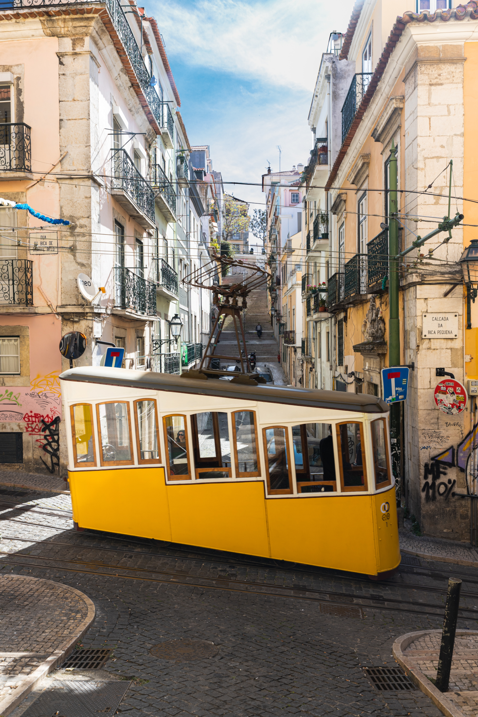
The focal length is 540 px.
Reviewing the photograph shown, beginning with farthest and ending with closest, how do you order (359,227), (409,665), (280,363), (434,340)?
(280,363) → (359,227) → (434,340) → (409,665)

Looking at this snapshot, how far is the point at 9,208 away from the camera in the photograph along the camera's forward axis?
13.0 m

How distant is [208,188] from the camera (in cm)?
4559

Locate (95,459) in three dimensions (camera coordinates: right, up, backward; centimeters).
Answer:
(-212, -149, -800)

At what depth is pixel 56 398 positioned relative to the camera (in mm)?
12875

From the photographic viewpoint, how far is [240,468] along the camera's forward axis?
7262mm

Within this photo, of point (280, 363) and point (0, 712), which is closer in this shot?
point (0, 712)

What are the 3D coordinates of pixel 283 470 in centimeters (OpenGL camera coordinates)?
(59, -146, -708)

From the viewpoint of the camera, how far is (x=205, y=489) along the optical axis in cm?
739

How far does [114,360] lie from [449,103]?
837 cm

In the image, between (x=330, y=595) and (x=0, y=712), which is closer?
(x=0, y=712)

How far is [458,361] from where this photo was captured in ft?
31.5

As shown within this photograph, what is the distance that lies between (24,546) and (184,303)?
21.6 m

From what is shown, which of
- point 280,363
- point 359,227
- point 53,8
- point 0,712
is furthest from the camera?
point 280,363

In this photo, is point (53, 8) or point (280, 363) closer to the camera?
point (53, 8)

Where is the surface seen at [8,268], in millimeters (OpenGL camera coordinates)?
(-5469, 2133, -12891)

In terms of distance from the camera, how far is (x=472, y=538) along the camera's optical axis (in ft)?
30.8

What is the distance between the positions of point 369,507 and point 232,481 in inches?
70.9

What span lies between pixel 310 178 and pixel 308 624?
63.0 feet

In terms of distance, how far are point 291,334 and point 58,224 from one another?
22.9 m

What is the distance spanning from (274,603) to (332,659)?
4.35 feet

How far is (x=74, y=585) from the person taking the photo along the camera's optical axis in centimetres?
680

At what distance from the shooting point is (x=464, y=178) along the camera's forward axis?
9.64 metres
